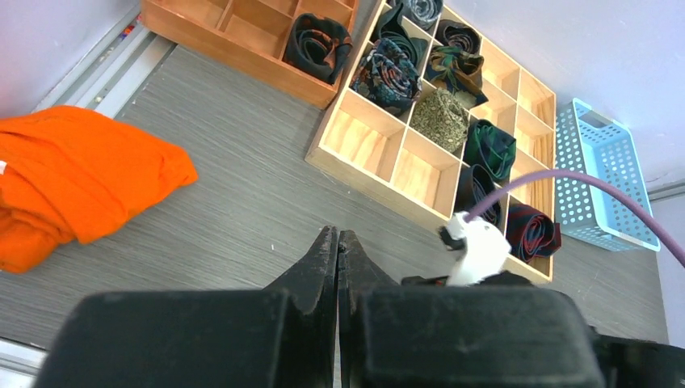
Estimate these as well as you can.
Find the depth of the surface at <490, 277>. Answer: Roughly 28.1 centimeters from the viewpoint.
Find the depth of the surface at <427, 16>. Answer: Roughly 63.0 centimeters from the viewpoint.
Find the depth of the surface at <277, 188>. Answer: Roughly 45.2 centimeters from the viewpoint.
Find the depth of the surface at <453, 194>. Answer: Roughly 52.4 centimeters from the viewpoint.
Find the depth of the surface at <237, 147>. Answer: Roughly 44.5 centimeters from the viewpoint.
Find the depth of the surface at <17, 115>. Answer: Roughly 36.2 centimeters from the viewpoint.
